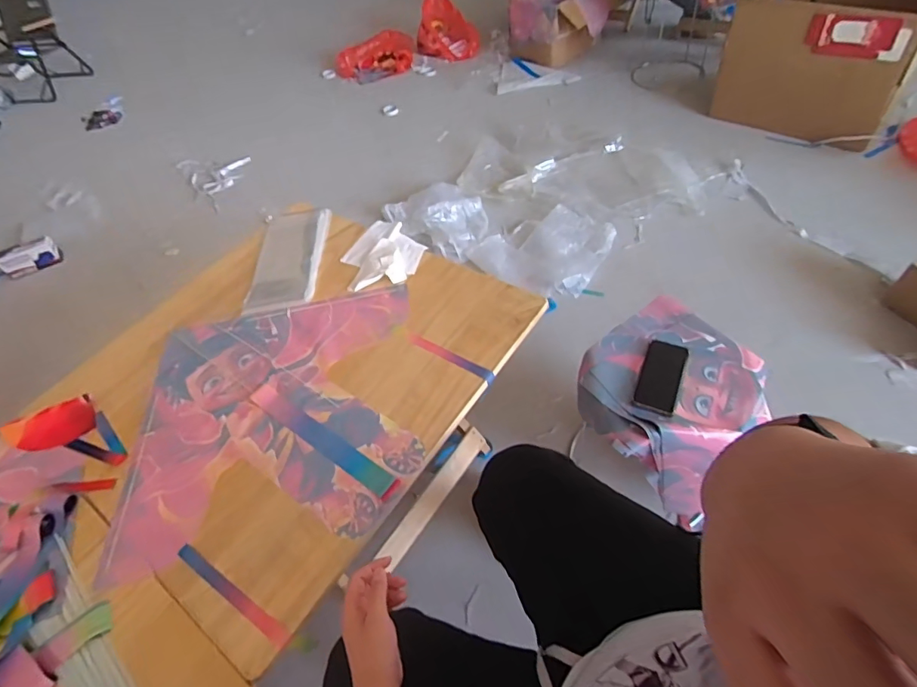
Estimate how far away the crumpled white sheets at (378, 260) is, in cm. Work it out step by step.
Edges: (341, 257), (422, 257)
Physical size ≈ 18.5 cm
Size in the image = 422 - 341 = 81 px
Focal length ≈ 490 px
Distance = focal length · physical size / size in the image = 490 · 18.5 / 81 = 111.9 cm
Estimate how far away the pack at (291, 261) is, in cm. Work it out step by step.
Edges: (328, 210), (242, 314)
Physical size ≈ 31.7 cm
Size in the image = √((328 - 242)² + (314 - 210)²) = 135 px
Distance = focal length · physical size / size in the image = 490 · 31.7 / 135 = 115.1 cm
